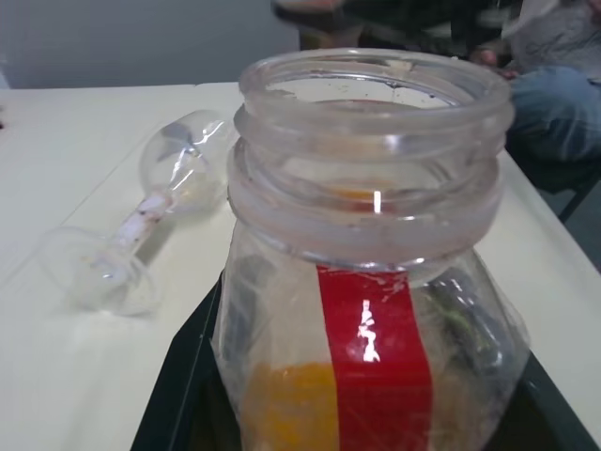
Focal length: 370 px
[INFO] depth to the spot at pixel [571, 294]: 24.0 cm.
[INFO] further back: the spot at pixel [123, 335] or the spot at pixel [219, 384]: The spot at pixel [123, 335].
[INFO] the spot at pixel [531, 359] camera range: 6.8 cm.
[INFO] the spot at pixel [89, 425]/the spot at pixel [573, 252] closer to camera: The spot at pixel [89, 425].
